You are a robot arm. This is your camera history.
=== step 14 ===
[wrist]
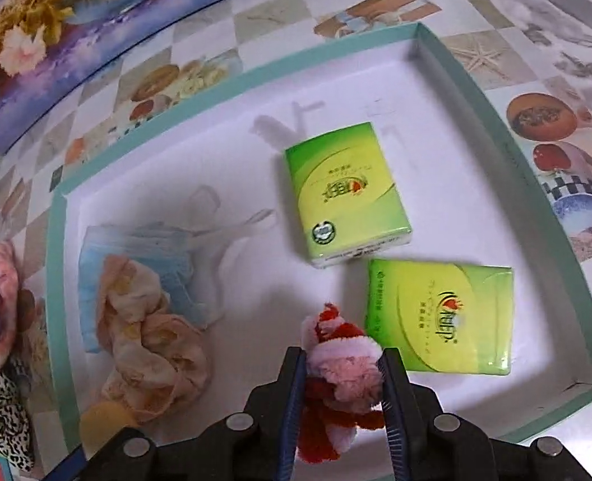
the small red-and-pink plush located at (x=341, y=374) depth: 98 millimetres
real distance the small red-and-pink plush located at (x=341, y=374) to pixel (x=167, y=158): 192 millimetres
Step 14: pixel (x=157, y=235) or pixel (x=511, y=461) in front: Pixel (x=511, y=461)
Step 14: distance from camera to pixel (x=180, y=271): 183 millimetres
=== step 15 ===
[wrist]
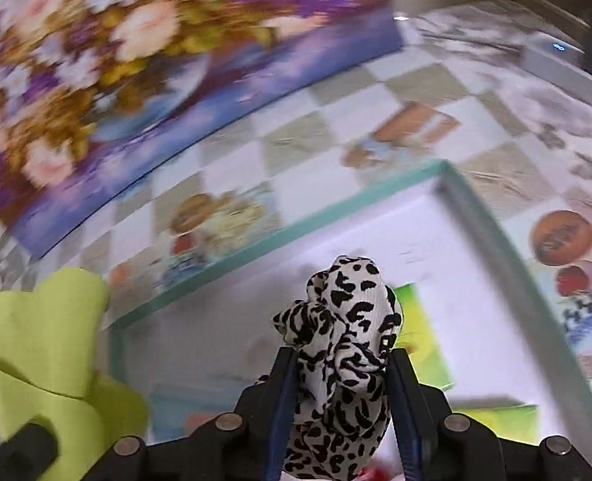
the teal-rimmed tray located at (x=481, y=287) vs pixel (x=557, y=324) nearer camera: Pixel (x=557, y=324)
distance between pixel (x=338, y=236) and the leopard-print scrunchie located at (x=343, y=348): 138 millimetres
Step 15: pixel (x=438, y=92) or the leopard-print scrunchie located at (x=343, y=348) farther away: Pixel (x=438, y=92)
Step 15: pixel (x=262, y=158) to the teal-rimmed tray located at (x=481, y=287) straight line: 217 millimetres
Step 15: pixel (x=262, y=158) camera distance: 312 millimetres
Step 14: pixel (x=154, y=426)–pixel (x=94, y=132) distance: 262 millimetres
